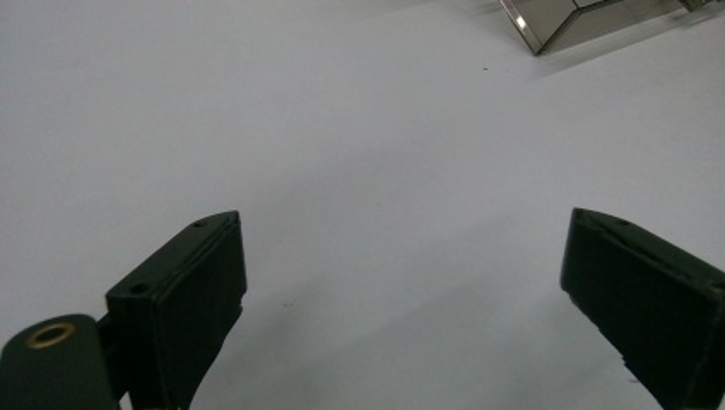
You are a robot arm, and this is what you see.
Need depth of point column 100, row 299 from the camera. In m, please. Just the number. 0.121
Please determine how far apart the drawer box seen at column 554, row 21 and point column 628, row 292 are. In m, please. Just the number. 0.166
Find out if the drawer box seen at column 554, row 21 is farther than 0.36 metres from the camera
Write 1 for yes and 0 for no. 0
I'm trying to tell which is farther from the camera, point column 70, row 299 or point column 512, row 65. point column 512, row 65
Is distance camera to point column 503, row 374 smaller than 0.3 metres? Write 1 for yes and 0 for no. 1
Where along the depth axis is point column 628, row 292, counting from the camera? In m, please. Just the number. 0.072
